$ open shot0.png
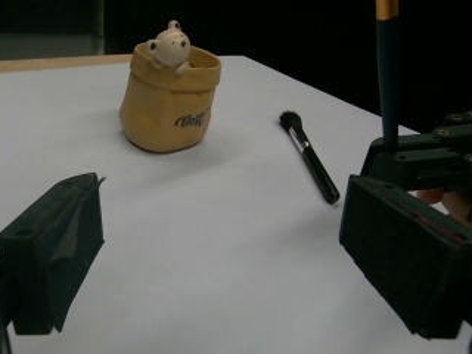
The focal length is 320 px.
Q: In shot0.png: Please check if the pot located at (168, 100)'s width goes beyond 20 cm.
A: no
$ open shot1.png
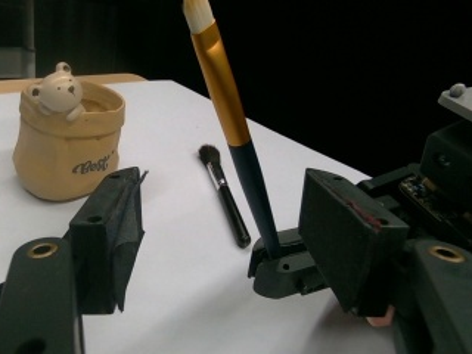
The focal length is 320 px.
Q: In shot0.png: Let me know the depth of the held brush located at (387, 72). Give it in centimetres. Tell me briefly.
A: Close to 13.6 cm.
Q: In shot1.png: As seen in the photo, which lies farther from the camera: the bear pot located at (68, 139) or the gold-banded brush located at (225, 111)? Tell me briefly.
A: It would be the bear pot.
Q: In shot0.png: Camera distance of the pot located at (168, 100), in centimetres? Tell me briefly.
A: Depth: 25.6 cm.
